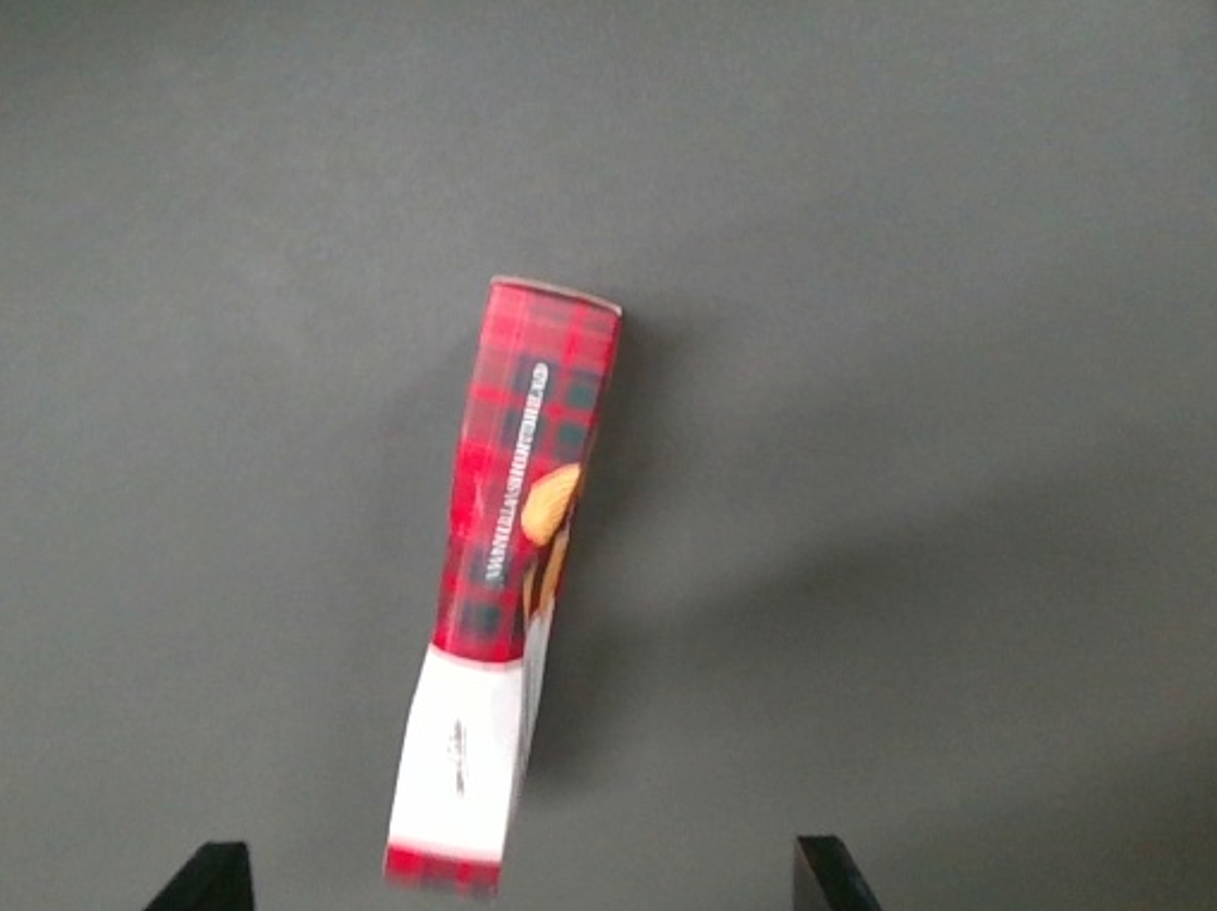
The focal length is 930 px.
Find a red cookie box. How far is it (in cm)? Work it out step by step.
Pixel: (505, 584)
Opposite edges: (439, 886), (558, 291)
Apparent size = sqrt((558 - 439)^2 + (886 - 291)^2) = 607 px
Actual size ≈ 20.2 cm
Depth = focal length * actual size / apparent size = 930 * 20.2 / 607 = 30.9 cm
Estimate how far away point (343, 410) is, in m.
0.390
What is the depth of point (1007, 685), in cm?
41.7
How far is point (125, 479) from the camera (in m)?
0.397
